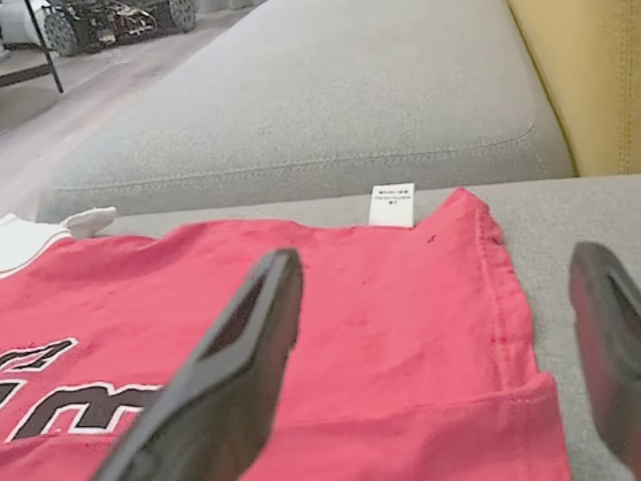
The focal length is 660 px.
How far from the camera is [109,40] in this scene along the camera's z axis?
328.3cm

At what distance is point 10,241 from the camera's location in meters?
0.496

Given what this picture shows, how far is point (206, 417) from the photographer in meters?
0.083

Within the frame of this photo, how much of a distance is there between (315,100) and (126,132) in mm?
210

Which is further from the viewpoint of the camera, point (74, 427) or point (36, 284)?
point (36, 284)

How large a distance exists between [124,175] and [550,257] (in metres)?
0.488

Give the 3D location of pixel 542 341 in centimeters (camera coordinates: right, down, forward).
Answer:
(9.4, 4.4, 27.4)

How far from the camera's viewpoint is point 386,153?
2.059 feet

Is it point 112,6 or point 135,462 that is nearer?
point 135,462

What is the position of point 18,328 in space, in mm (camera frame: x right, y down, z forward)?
(-154, 45, 371)

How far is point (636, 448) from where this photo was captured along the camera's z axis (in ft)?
0.248

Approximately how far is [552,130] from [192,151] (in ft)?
1.199

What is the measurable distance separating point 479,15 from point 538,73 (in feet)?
0.568

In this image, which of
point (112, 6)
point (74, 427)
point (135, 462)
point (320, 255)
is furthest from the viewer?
point (112, 6)

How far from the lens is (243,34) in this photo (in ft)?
3.656

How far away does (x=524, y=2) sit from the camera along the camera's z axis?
1.006m

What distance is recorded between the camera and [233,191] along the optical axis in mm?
659

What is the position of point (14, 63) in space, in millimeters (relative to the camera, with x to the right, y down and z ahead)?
(-1398, -821, 3271)

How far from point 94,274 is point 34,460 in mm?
144

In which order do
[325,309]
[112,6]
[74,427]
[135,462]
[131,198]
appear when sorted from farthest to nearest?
[112,6], [131,198], [325,309], [74,427], [135,462]

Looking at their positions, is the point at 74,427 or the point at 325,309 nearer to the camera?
the point at 74,427

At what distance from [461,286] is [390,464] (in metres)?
0.111

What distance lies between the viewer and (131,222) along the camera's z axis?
51.6 cm
